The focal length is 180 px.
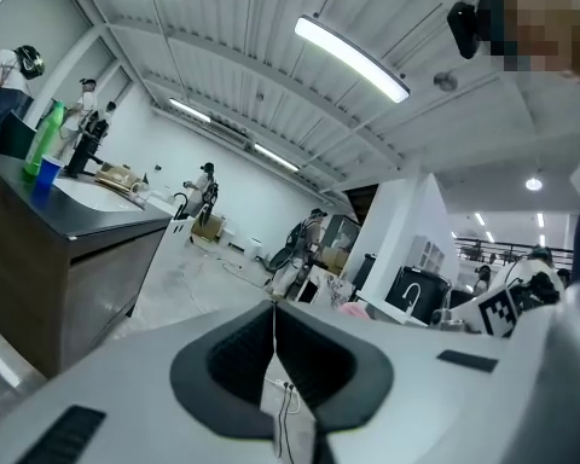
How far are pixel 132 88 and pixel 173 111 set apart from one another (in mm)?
1216

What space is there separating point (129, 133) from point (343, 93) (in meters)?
4.975

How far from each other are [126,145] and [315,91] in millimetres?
4599

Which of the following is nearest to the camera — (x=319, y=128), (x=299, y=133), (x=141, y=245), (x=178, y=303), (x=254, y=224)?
(x=141, y=245)

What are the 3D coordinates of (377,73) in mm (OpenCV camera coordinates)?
(804, -1345, 1187)

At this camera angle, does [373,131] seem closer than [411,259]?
Yes

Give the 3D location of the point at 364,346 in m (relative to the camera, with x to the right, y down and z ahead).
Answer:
(0.031, 0.047, 0.067)

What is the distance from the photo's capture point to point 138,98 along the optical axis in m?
2.983

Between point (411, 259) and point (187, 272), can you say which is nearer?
point (187, 272)

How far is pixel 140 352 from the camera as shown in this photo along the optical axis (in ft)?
0.171

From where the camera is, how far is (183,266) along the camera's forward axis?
2083 mm

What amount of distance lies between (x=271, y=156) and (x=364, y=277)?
10.417 feet

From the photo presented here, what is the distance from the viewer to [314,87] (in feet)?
6.648

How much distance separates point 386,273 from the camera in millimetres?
2189

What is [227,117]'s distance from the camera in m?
3.346

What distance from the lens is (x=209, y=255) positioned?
3.121m

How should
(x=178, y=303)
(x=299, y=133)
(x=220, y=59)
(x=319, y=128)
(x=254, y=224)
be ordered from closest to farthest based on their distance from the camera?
(x=178, y=303) < (x=220, y=59) < (x=319, y=128) < (x=299, y=133) < (x=254, y=224)

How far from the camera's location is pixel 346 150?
10.565ft

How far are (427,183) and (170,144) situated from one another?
5467 mm

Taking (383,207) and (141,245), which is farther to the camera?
(383,207)

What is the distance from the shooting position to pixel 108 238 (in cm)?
36.5

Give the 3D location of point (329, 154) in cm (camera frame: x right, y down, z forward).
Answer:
(84.7, -161.6, 360.0)

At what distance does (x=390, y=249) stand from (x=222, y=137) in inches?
172.78
